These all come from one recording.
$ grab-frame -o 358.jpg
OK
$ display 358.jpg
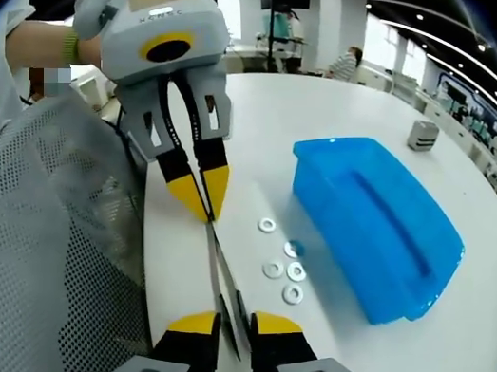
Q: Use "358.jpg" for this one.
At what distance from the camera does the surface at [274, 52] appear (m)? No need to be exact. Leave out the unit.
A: 1.71
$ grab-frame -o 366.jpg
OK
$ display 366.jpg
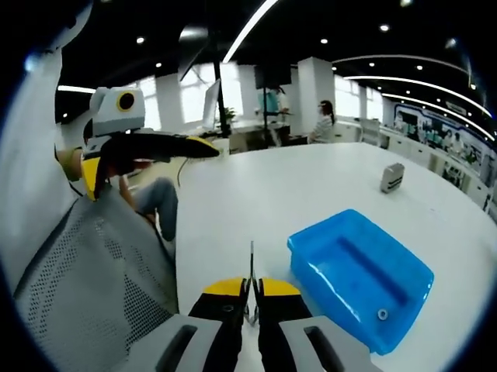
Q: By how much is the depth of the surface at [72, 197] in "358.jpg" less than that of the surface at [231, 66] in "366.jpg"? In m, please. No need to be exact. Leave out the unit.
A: 3.24
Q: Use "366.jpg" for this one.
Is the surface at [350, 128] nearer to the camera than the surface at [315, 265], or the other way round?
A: surface at [315, 265]
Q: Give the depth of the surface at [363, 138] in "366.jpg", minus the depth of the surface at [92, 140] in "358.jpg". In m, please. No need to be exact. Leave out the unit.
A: 2.13
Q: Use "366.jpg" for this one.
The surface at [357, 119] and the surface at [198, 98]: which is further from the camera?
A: surface at [357, 119]
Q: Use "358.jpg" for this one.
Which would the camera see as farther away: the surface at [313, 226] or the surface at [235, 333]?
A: surface at [313, 226]
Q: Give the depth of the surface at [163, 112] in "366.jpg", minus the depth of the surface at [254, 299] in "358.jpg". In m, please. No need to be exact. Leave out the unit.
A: 3.28
